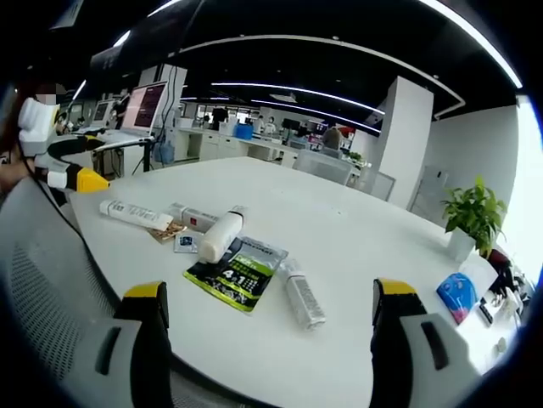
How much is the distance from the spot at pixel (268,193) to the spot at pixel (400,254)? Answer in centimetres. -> 48.4 centimetres.
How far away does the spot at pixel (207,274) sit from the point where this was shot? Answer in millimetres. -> 239 millimetres.
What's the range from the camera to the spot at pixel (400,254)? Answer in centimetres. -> 40.3 centimetres.
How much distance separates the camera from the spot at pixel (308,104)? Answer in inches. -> 199.3 inches.
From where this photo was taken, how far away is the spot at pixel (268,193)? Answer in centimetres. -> 63.0 centimetres.
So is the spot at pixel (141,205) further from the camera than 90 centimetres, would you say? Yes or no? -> No.
